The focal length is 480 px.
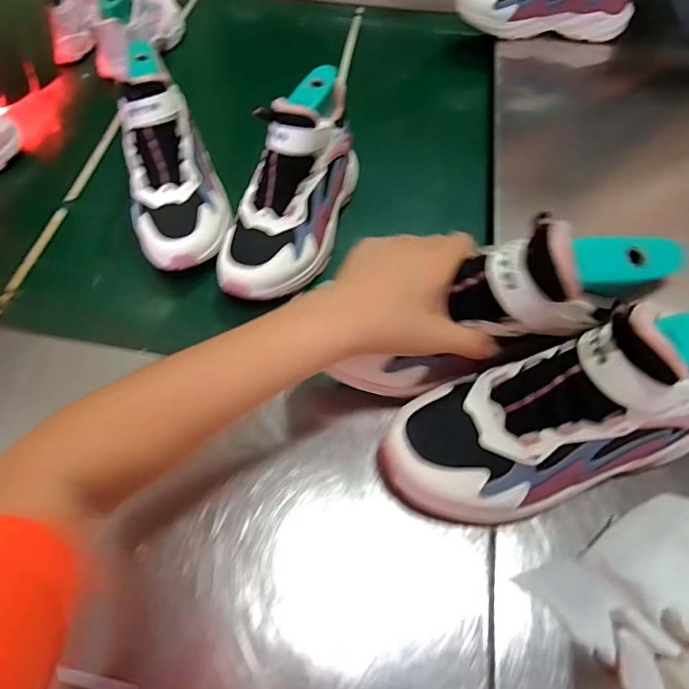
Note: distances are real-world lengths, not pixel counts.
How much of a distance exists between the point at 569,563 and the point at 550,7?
0.738m

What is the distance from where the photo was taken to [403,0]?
2.742ft

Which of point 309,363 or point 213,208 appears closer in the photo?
point 309,363

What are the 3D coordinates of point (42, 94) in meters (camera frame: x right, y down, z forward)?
(-0.465, -0.386, 0.697)

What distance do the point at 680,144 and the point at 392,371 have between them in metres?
0.738

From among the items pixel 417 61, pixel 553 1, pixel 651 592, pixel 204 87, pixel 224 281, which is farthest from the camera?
pixel 204 87

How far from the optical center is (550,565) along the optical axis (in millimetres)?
376

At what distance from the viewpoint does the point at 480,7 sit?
2.274 feet

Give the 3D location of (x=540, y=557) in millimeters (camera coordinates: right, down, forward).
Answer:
(146, 157, 380)

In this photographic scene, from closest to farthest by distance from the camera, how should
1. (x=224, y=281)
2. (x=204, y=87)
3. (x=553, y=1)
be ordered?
(x=224, y=281) → (x=553, y=1) → (x=204, y=87)

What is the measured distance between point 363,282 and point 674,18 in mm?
1196

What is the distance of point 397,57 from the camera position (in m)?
0.888

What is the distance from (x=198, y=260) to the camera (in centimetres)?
50.9

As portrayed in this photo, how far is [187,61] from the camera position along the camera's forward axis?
1022 mm

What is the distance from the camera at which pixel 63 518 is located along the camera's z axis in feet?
0.806

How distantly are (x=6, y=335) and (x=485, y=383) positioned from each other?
1.561 feet

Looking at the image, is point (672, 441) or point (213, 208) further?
point (213, 208)

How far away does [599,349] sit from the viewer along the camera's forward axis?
303 millimetres

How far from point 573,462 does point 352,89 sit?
82.8 cm

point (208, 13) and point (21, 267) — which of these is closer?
point (21, 267)

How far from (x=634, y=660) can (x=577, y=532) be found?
4.11 inches

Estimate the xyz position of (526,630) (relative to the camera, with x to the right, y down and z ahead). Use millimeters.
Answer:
(126, 197, 357)

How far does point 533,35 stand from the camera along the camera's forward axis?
0.720m
